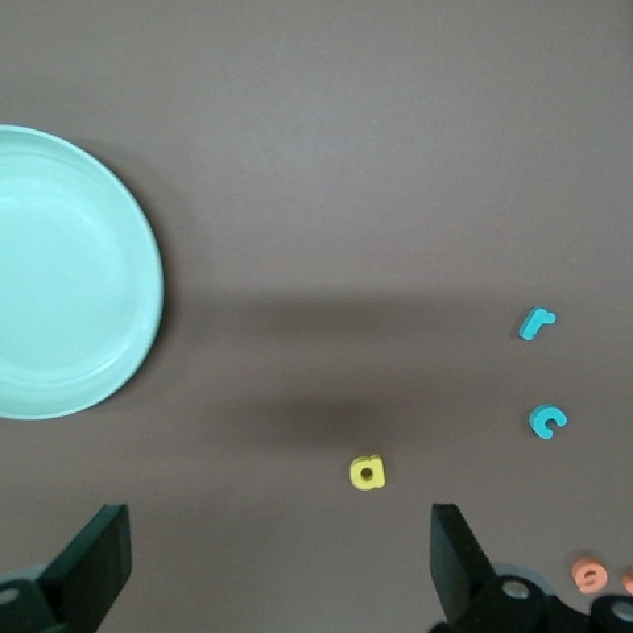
[request] Depth reading at the green plate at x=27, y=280? Measure in m.
[reply] About 0.356 metres
[request] For alignment with the green plate, would you move the gripper left or right?
[reply] Left
[request] Which way in the onboard image, up or down, gets the tool pointing at the green plate?
[reply] Up
